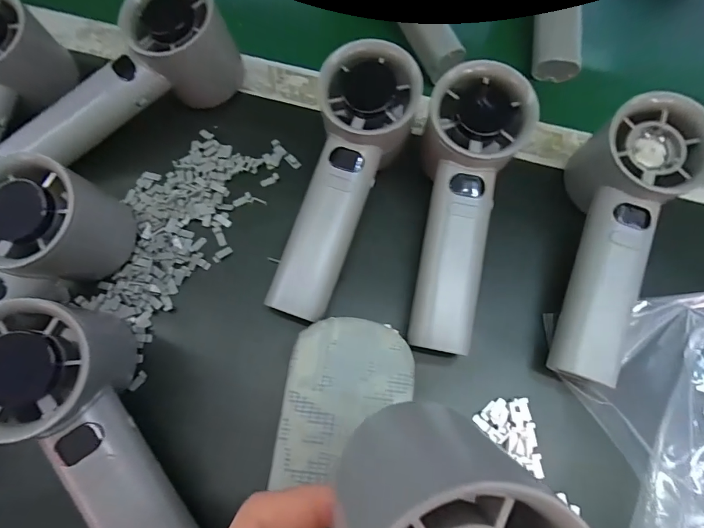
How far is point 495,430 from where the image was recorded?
0.684 ft

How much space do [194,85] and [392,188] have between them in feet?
0.47

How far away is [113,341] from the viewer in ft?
0.73

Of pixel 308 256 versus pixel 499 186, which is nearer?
pixel 308 256

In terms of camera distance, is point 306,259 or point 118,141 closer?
point 306,259

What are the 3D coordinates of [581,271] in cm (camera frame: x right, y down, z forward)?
(12.8, 0.4, 21.8)

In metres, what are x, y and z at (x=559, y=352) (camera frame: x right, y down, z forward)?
(0.113, 0.048, 0.213)

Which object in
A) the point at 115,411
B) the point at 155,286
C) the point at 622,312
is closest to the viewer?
the point at 115,411

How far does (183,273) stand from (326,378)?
11.4 centimetres

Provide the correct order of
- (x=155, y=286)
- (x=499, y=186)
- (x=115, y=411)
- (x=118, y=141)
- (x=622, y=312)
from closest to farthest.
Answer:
1. (x=115, y=411)
2. (x=622, y=312)
3. (x=155, y=286)
4. (x=118, y=141)
5. (x=499, y=186)

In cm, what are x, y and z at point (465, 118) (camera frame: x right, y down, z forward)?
(6.3, -8.1, 21.8)

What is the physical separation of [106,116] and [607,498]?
34.7 centimetres

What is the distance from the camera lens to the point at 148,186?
255mm

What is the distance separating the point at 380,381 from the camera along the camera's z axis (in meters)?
0.19

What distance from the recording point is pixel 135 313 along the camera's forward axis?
22.7 centimetres

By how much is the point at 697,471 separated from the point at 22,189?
1.206 ft

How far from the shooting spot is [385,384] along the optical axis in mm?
187

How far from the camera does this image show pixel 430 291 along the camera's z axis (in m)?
0.22

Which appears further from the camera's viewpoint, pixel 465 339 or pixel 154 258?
pixel 154 258

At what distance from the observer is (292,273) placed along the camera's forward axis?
21.6 cm

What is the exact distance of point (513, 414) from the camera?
0.697ft

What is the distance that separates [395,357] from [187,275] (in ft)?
0.44

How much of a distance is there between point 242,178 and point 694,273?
311 mm
